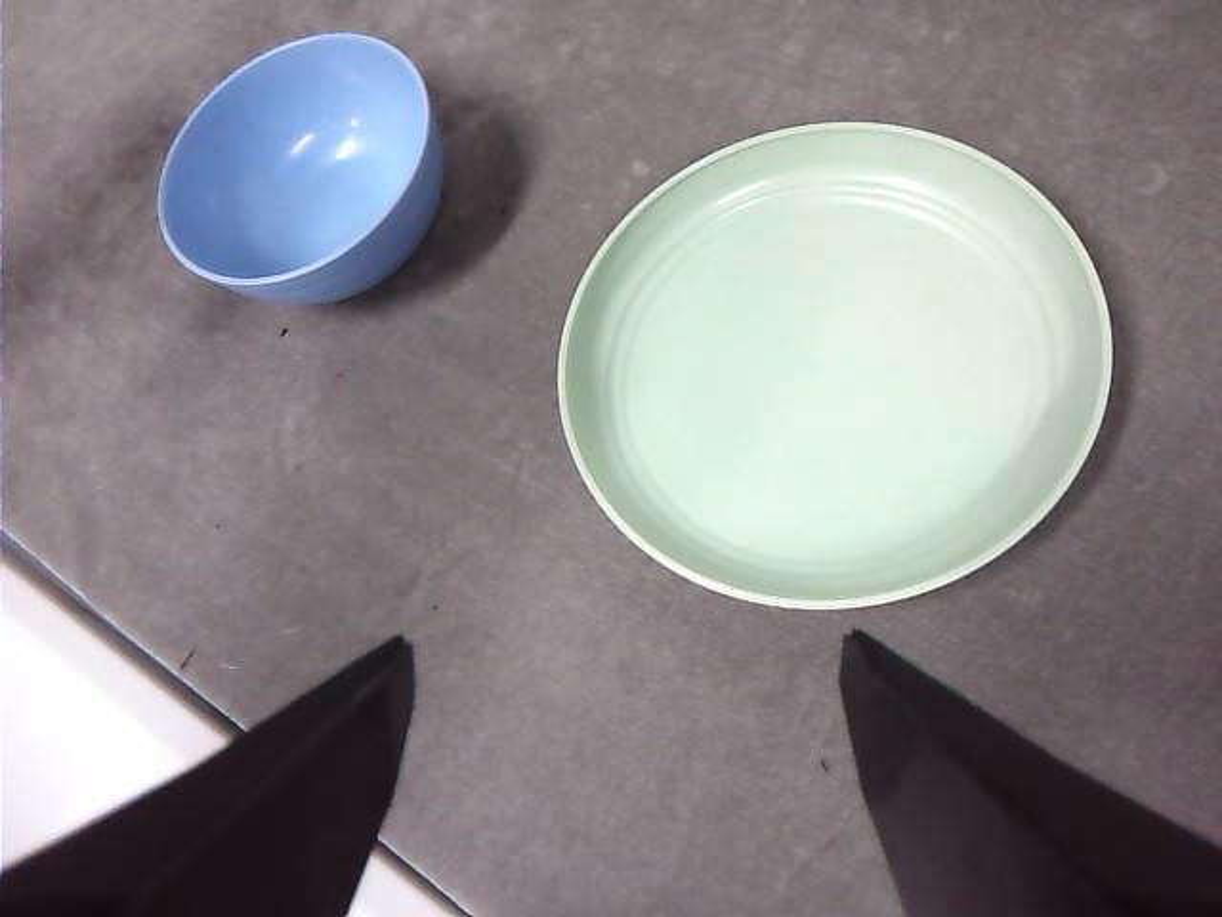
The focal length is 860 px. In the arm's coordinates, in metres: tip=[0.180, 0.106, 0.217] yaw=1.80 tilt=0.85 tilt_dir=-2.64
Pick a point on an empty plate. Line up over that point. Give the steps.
Empty plate: pixel (835, 358)
Spot straight below the gripper: (794, 778)
Offset right in the picture ≈ 0.030 m
Offset up in the picture ≈ 0.157 m
Picture right, in the arm's axes = (cos(yaw), sin(yaw)) = (cos(1.80), sin(1.80)) = (-0.227, 0.974)
Picture up, in the arm's axes = (-sin(yaw), cos(yaw)) = (-0.974, -0.227)
Move = offset right × picture right + offset up × picture up = 0.030 × (-0.227, 0.974) + 0.157 × (-0.974, -0.227) = (-0.160, -0.006) m
Goal = tip + move = (0.180, 0.106) + (-0.160, -0.006) = (0.020, 0.100) m
Distance to move = √((-0.160)² + (-0.006)²) = 0.160 m
Lined up before the move (within 0.02 m)? 0.160 ≥ 0.02, so no
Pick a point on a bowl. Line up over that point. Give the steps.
Bowl: pixel (304, 165)
Spot straight below the gripper: (794, 778)
Offset right in the picture ≈ -0.226 m
Offset up in the picture ≈ 0.301 m
Picture right, in the arm's axes = (cos(yaw), sin(yaw)) = (cos(1.80), sin(1.80)) = (-0.227, 0.974)
Picture up, in the arm's axes = (-sin(yaw), cos(yaw)) = (-0.974, -0.227)
Move = offset right × picture right + offset up × picture up = -0.226 × (-0.227, 0.974) + 0.301 × (-0.974, -0.227) = (-0.242, -0.288) m
Goal = tip + move = (0.180, 0.106) + (-0.242, -0.288) = (-0.062, -0.182) m
Distance to move = √((-0.242)² + (-0.288)²) = 0.376 m
Lined up before the move (within 0.02 m)? 0.376 ≥ 0.02, so no
